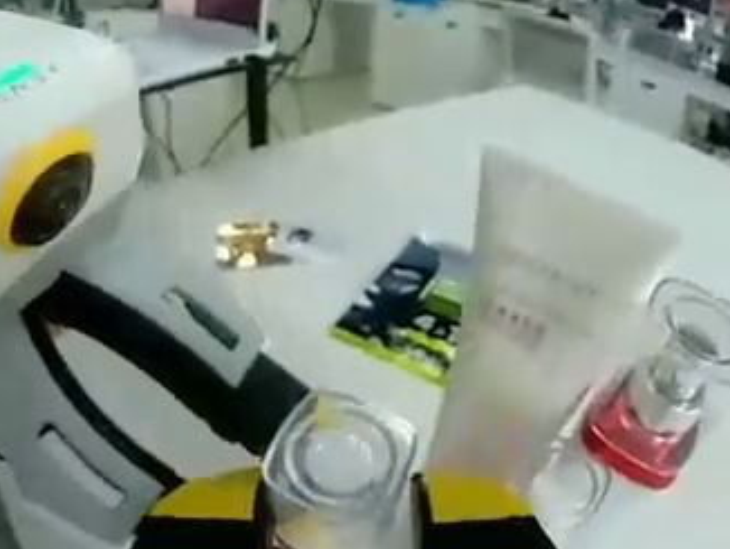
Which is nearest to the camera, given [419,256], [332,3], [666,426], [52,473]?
[52,473]

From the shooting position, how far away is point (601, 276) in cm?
11.8

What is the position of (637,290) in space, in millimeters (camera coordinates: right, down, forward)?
(73, 4, 113)

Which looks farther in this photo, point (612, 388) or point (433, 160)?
point (433, 160)

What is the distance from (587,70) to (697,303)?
6.172 ft

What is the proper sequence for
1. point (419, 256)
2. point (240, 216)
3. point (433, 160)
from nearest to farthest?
point (419, 256), point (240, 216), point (433, 160)

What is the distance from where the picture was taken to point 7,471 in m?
0.208

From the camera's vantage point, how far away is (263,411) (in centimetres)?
13.4

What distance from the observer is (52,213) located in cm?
7.5

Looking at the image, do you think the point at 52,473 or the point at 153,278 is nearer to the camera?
the point at 52,473

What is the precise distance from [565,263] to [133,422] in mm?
254

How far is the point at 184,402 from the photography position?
5.28 inches

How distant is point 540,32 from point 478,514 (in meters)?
2.084

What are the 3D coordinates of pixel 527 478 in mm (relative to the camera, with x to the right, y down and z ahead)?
(48, 59, 124)

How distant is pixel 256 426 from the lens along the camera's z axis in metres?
0.133

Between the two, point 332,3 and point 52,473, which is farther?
point 332,3

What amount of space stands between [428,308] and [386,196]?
7.35 inches

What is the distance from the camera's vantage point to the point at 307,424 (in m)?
0.118

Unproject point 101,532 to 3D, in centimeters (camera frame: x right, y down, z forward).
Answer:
(-6.5, 6.5, 9.3)

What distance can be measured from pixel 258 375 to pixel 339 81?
12.311 ft

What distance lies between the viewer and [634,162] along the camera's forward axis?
0.690 m

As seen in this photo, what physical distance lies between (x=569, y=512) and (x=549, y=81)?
6.628 ft

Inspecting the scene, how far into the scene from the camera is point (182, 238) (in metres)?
0.417
